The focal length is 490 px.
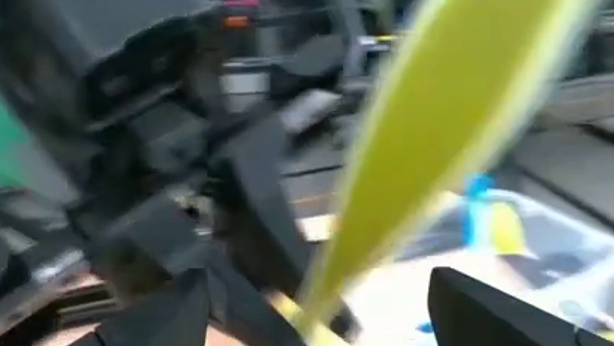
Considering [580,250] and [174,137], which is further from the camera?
[580,250]

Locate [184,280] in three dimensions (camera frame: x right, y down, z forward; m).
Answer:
(-0.024, 0.021, 0.094)

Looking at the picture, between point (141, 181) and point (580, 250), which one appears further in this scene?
point (580, 250)

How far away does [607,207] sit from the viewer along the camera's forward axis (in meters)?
2.421

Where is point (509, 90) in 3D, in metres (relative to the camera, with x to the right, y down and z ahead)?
(0.032, -0.013, 0.081)

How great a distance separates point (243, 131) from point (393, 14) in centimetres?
328.8

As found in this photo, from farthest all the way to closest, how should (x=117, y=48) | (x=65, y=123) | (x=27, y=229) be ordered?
(x=27, y=229), (x=65, y=123), (x=117, y=48)

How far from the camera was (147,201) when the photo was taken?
164 millimetres

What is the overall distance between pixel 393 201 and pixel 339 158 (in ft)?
10.567

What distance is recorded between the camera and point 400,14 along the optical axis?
3.358 m

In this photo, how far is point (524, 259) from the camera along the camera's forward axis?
578 millimetres

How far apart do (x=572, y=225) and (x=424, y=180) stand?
0.510m

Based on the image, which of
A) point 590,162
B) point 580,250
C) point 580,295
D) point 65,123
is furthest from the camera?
point 590,162

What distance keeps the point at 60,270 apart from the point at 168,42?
8.1 cm

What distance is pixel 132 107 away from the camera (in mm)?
163

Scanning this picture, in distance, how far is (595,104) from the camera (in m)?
3.689

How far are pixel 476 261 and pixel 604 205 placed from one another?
2.255m

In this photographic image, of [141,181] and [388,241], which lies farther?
[141,181]

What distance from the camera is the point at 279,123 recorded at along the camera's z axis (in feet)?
0.610

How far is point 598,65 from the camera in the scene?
4228 millimetres

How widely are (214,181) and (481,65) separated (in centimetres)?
12.6

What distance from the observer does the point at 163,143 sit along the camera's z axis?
0.170 m

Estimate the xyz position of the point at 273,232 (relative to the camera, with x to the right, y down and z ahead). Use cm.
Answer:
(-1.2, 2.1, 17.1)
